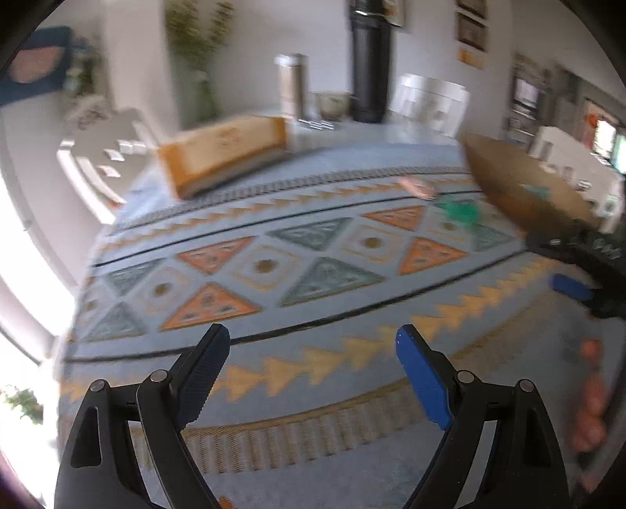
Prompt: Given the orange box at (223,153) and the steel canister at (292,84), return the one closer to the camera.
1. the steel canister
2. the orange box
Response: 2. the orange box

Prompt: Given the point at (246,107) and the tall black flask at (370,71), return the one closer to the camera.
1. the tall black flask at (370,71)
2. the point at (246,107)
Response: 1. the tall black flask at (370,71)

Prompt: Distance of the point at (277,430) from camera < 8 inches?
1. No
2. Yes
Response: 2. Yes

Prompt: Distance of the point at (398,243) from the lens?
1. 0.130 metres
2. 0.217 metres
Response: 2. 0.217 metres

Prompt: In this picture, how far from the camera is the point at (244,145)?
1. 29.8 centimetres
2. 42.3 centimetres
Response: 1. 29.8 centimetres

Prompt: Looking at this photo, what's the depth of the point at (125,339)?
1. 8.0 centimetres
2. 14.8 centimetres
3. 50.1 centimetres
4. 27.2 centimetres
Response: 2. 14.8 centimetres

